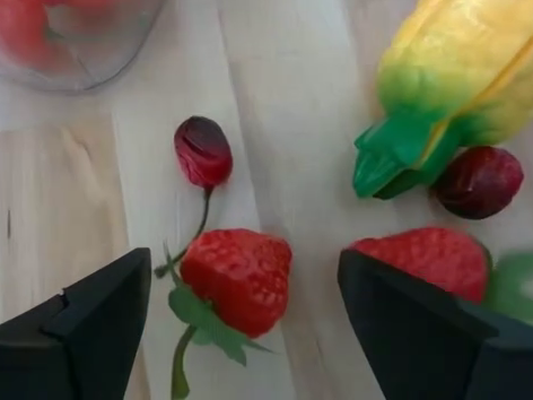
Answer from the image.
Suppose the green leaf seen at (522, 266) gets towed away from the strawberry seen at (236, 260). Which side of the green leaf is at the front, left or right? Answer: right
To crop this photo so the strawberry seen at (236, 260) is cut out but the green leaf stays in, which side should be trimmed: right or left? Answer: left
